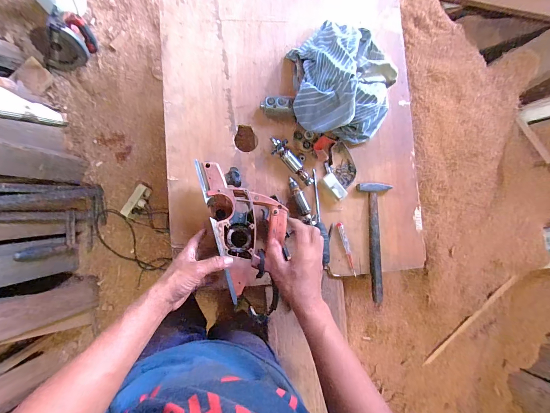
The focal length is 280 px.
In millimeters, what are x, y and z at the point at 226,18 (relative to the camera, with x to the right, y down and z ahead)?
(-121, -467, 695)

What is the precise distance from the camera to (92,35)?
1240 millimetres

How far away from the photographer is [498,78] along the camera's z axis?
843 millimetres

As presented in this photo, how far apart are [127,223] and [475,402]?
1.50m

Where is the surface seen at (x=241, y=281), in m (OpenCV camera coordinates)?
(-0.062, 0.141, 0.526)

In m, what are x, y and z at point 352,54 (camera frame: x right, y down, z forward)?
(0.173, -0.341, 0.624)

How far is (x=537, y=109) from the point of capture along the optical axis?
831mm

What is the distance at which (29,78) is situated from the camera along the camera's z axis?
4.089 ft

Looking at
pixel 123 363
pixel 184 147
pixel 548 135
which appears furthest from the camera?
pixel 548 135

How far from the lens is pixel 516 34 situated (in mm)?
909

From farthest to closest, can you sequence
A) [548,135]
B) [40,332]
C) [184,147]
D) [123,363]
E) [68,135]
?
[68,135], [40,332], [548,135], [184,147], [123,363]

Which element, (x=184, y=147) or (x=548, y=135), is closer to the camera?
(x=184, y=147)

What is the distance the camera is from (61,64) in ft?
4.13

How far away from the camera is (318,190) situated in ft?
2.33

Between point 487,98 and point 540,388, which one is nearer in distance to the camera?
point 487,98

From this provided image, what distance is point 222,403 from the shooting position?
0.34 metres

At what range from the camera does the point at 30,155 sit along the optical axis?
1089mm

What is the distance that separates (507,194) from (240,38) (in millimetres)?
903

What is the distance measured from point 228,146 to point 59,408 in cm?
53.6

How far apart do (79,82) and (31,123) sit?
29.7cm

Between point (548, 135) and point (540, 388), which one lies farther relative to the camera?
point (540, 388)

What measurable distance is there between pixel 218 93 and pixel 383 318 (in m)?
0.77

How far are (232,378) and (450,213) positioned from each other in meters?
0.75
